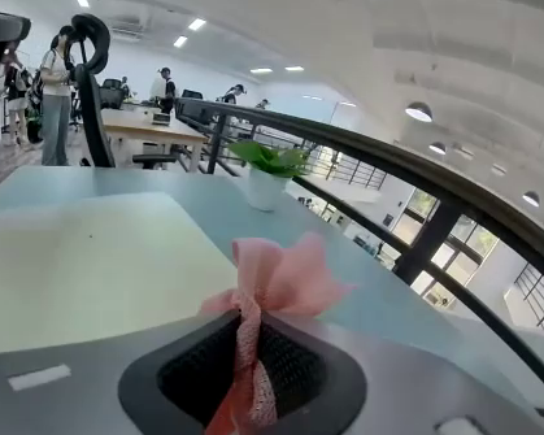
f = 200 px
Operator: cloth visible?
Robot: Yes
